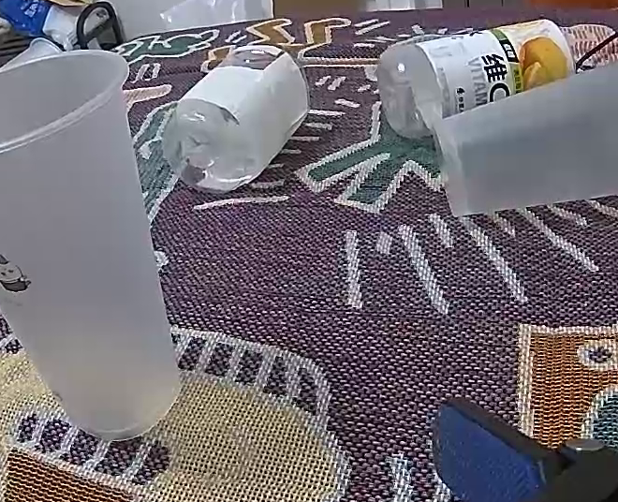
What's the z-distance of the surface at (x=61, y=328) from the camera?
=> 24.5cm
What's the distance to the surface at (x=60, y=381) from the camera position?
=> 26.8cm
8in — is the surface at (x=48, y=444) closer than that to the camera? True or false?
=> False
